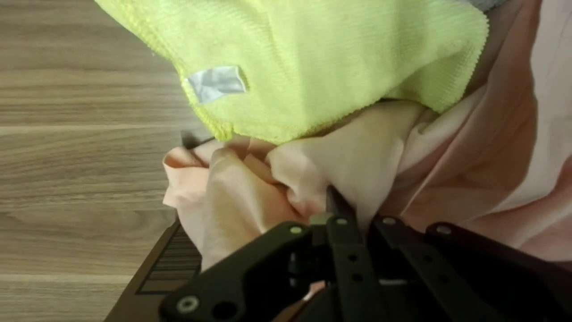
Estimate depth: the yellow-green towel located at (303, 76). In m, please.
Estimated at 0.160 metres.
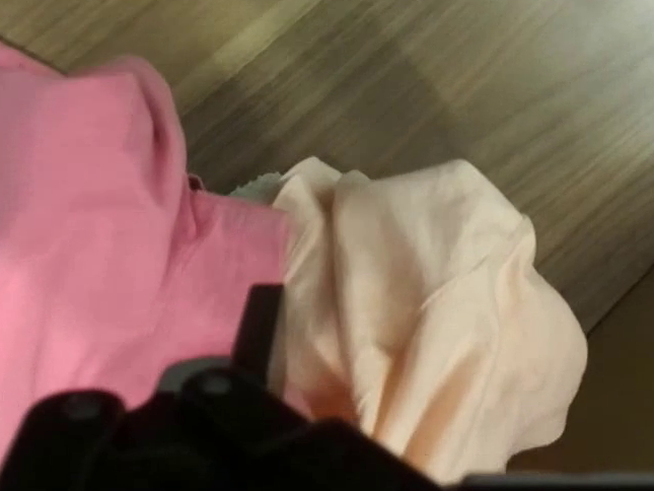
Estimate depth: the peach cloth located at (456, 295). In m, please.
Estimated at 0.228 metres.
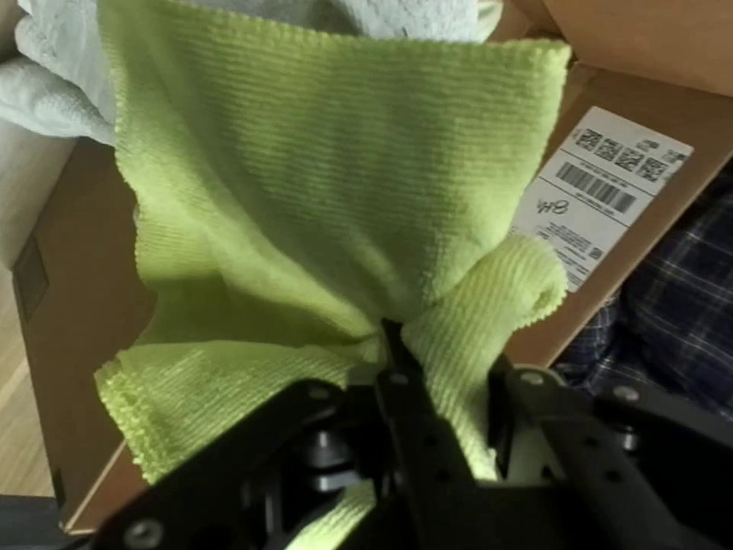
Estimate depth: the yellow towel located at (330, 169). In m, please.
Estimated at 0.142 metres.
